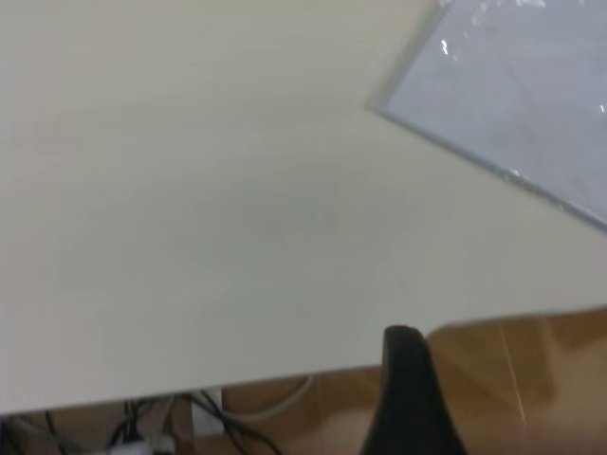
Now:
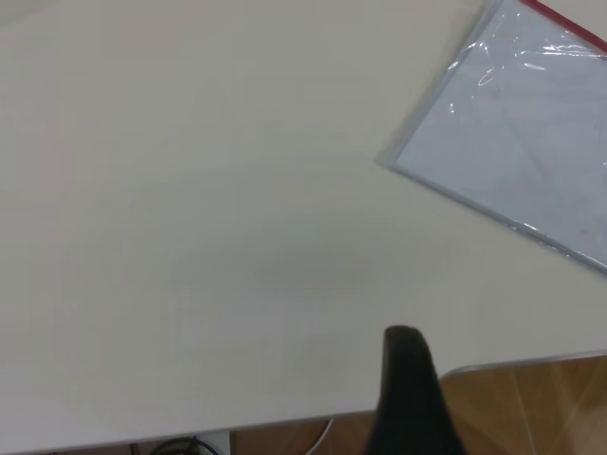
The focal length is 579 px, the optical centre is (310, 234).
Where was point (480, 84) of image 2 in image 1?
[475, 22]
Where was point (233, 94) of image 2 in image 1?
[211, 32]
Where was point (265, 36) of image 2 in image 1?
out of view
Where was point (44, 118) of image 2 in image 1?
[7, 60]
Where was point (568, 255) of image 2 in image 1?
[561, 205]
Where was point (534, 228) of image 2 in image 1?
[526, 178]
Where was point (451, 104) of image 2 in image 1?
[444, 43]
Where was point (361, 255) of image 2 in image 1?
[347, 207]
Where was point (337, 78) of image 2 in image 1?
[322, 14]
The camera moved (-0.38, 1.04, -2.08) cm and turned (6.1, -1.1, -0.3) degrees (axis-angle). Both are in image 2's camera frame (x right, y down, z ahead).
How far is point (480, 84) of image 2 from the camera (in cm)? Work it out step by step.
In image 1: (475, 22)
Lens distortion: small
Corrected for the turn = (475, 22) rotated by (-6.1, 1.1, 0.3) degrees = (482, 89)
Shift in y = 89 - 84 = 5 px, too small to triangulate
Estimated depth ~ 56.5 cm
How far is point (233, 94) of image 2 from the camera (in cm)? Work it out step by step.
In image 1: (211, 32)
Lens distortion: small
Corrected for the turn = (211, 32) rotated by (-6.1, 1.1, 0.3) degrees = (226, 99)
Shift in x = 226 - 233 = -7 px, too small to triangulate
Estimated depth ~ 58.1 cm
